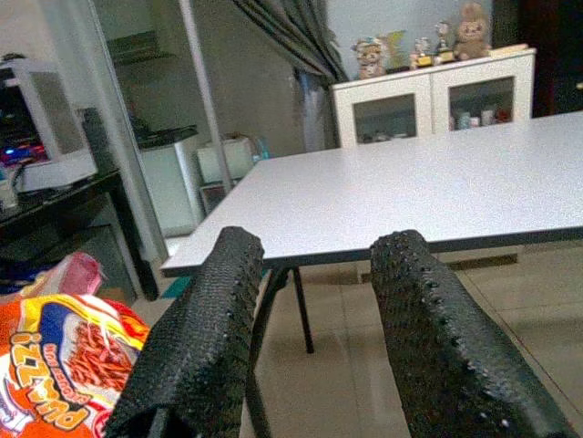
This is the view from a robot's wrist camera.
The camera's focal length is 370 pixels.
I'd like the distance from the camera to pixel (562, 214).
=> approx. 44.4 cm
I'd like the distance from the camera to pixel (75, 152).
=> approx. 122.5 cm
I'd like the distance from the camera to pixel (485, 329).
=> approx. 6.3 cm
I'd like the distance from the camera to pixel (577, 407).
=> approx. 85.5 cm
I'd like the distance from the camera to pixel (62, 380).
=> approx. 19.0 cm
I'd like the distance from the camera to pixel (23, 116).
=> approx. 116.6 cm
